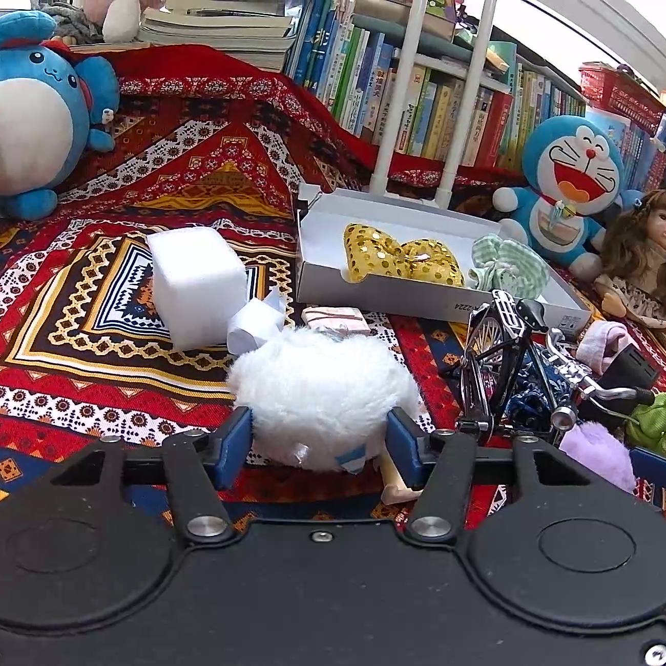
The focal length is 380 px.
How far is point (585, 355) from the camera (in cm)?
30.1
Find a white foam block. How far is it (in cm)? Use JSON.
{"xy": [194, 282], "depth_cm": 20.3}
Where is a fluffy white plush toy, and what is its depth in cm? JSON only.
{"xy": [325, 389], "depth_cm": 14.5}
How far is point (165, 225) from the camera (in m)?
0.363
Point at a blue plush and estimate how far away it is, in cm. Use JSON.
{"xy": [26, 113], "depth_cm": 24.8}
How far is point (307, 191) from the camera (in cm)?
45.0
